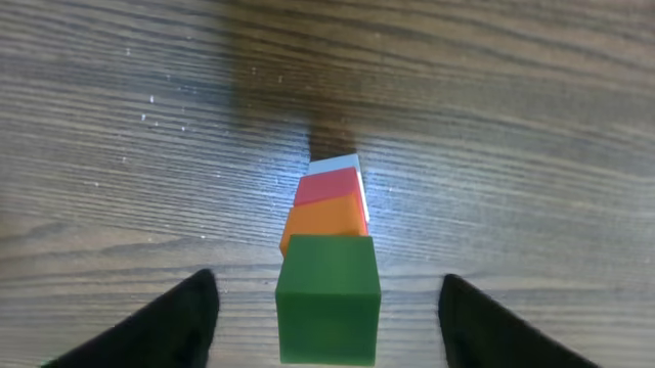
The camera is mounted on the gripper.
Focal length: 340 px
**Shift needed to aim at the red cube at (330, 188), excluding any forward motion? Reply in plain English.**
In the plane normal to the approach direction, the tool must move to align with the red cube at (330, 188) by 0.0 cm to the right and 1.0 cm up.

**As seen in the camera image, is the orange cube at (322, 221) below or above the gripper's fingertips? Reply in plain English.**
The orange cube at (322, 221) appears above the gripper's fingertips in the camera image.

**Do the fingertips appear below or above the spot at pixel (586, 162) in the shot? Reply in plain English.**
In the shot, the fingertips are below the spot at pixel (586, 162).

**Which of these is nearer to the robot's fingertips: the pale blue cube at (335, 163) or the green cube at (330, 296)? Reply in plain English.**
Given the pale blue cube at (335, 163) and the green cube at (330, 296), the closer one to the gripper is the green cube.

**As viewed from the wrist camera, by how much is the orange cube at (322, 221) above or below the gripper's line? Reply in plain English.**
In the eye-in-hand camera, the up/down gap between the gripper's aim and the orange cube at (322, 221) is 1.0 cm up.

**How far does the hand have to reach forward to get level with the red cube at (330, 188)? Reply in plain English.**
Ignoring sideways offset, the red cube at (330, 188) is ahead of the fingertips along the approach axis by 4.4 cm.

